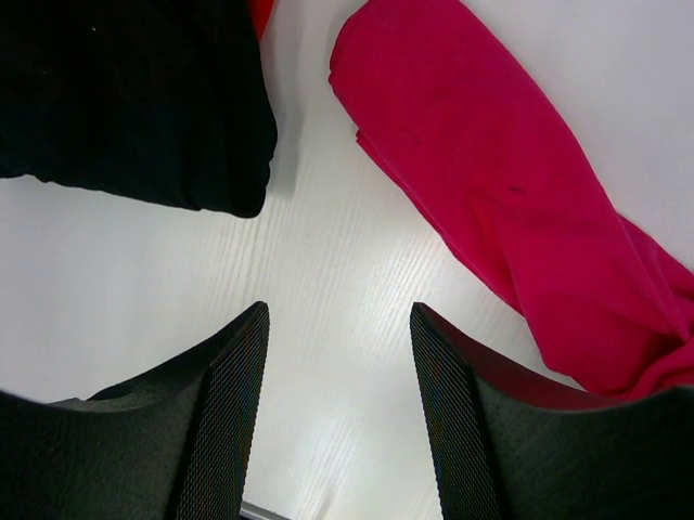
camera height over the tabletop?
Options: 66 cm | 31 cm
31 cm
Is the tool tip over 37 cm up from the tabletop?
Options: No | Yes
No
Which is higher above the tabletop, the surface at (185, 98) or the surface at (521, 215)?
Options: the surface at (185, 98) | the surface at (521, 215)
the surface at (185, 98)
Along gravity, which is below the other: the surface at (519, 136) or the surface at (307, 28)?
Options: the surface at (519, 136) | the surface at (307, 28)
the surface at (307, 28)
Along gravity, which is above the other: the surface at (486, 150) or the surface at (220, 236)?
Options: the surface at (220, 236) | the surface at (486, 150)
the surface at (486, 150)
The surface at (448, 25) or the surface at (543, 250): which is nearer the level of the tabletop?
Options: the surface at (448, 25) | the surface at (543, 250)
the surface at (448, 25)
